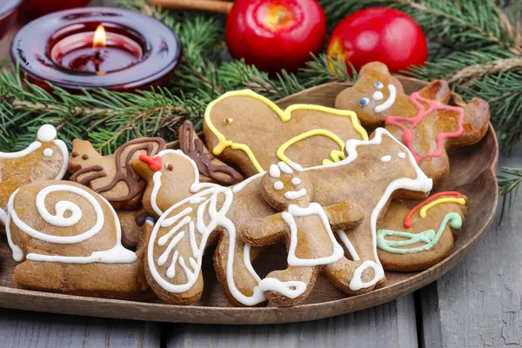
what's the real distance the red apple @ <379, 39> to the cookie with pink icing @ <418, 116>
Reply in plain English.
As the crow flies, the red apple @ <379, 39> to the cookie with pink icing @ <418, 116> is 7.8 cm.
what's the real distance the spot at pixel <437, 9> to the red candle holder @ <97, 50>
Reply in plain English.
As the crow flies, the spot at pixel <437, 9> to the red candle holder @ <97, 50> is 23.1 cm.
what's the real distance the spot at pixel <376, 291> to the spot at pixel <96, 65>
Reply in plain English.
As the crow flies, the spot at pixel <376, 291> to the spot at pixel <96, 65> is 24.4 cm.
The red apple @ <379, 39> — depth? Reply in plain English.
The distance from the camera to the red apple @ <379, 39> comes out to 67.9 cm.
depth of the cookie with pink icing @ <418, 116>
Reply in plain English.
The cookie with pink icing @ <418, 116> has a depth from the camera of 62.2 cm.
